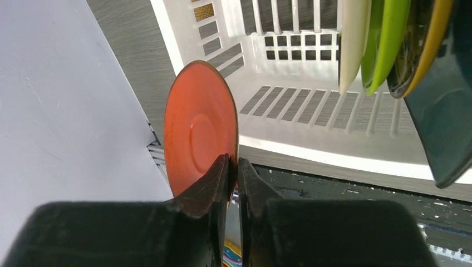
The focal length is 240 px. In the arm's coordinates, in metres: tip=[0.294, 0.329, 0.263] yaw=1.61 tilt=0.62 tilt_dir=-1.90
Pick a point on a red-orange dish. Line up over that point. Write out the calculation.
Red-orange dish: at (200, 119)
Where the gripper would land: (337, 51)
Gap right in the picture ≈ -0.040 m
Gap up in the picture ≈ 0.007 m (measured parallel to the ground, though from here the point appears below the landing spot)
Picture right, in the arm's axes = (cos(yaw), sin(yaw)) = (cos(1.61), sin(1.61)) = (-0.039, 0.999)
Picture up, in the arm's axes = (-sin(yaw), cos(yaw)) = (-0.999, -0.039)
Move = gap right × picture right + gap up × picture up = -0.040 × (-0.039, 0.999) + 0.007 × (-0.999, -0.039) = (-0.005, -0.040) m
New position = tip + move = (0.294, 0.329) + (-0.005, -0.040) = (0.289, 0.289) m
Distance to move = √((-0.005)² + (-0.040)²) = 0.040 m
Lined up before the move (within 0.02 m)? 0.040 ≥ 0.02, so no
